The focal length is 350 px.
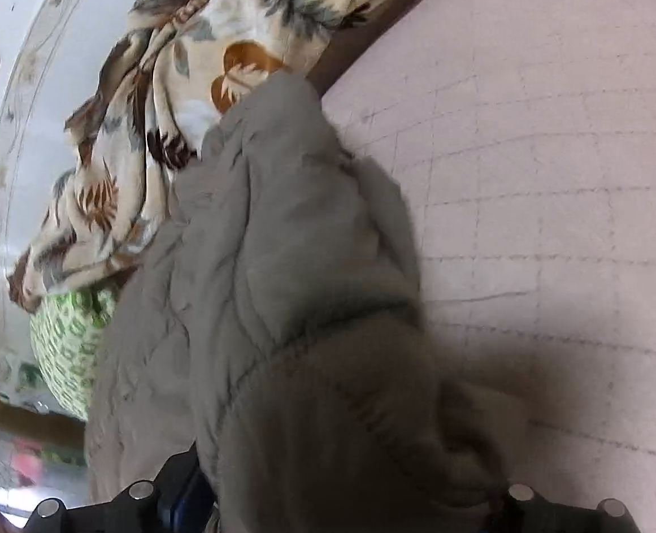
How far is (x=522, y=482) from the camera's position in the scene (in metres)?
0.099

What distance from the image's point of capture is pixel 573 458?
8.8cm

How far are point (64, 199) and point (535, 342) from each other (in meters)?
0.784

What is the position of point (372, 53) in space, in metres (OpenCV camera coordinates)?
(0.051, -0.257, 0.355)

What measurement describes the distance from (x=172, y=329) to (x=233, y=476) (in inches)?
4.63

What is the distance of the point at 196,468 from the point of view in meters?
0.078

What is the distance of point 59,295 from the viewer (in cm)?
51.9

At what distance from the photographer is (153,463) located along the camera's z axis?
0.422ft

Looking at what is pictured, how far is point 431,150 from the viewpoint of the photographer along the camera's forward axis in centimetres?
21.3

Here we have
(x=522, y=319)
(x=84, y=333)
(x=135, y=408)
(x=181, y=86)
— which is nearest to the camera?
(x=522, y=319)

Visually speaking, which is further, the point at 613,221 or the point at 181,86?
the point at 181,86

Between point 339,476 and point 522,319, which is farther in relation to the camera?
point 522,319

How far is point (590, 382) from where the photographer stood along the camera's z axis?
0.316 feet

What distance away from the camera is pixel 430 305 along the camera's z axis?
0.171 m

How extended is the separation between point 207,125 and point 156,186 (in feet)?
0.393

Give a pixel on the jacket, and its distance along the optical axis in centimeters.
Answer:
(279, 307), 8.0 centimeters

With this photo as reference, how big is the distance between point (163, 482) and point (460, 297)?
0.476ft

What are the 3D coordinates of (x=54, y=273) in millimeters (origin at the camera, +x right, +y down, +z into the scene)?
(-496, -12, 490)

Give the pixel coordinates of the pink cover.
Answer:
(590, 194)
